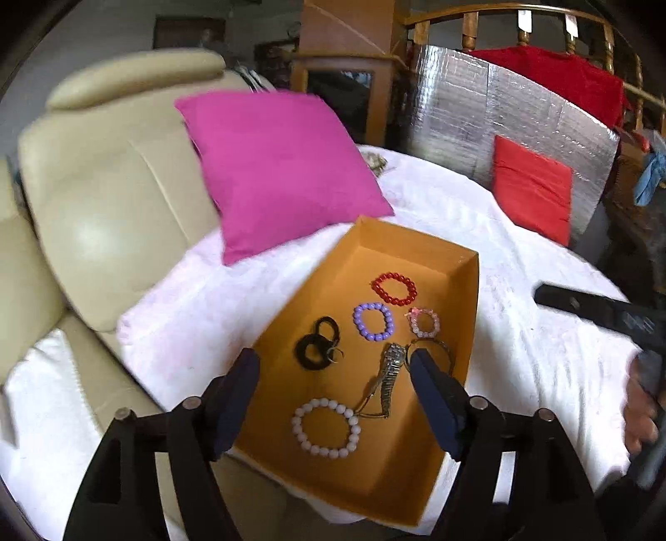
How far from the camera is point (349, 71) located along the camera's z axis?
70.2cm

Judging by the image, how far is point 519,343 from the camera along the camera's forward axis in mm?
292

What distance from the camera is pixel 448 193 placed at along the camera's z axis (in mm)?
619

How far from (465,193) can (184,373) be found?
75.7 cm

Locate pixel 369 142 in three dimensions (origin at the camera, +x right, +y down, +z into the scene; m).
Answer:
(0.143, -0.554, 0.875)

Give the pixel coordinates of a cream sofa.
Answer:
[104,208]

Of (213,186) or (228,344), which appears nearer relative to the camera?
(228,344)

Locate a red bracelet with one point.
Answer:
(394,288)

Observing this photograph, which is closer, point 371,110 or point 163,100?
point 163,100

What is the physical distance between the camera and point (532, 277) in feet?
1.367

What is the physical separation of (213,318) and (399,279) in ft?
0.875

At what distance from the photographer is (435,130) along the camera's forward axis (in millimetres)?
901

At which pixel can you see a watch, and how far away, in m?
(384, 380), 0.253 m

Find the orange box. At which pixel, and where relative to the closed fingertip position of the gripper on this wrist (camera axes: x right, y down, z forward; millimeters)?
(466,266), offset (207, -64, 224)

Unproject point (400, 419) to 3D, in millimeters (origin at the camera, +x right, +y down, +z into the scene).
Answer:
(67, 132, 223)

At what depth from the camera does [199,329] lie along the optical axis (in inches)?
11.81

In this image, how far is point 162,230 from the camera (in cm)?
34.4

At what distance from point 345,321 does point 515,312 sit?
284 millimetres

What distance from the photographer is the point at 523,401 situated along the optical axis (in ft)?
0.741

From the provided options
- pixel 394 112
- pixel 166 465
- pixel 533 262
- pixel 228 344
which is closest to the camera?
pixel 166 465

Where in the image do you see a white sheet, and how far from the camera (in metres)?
[520, 333], 0.306 metres

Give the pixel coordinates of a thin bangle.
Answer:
[437, 347]
